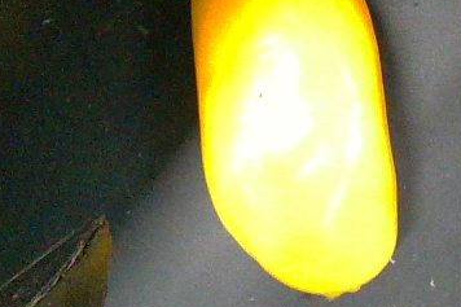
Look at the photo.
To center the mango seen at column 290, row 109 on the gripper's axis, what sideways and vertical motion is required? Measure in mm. 5 millimetres left and 1 millimetre up
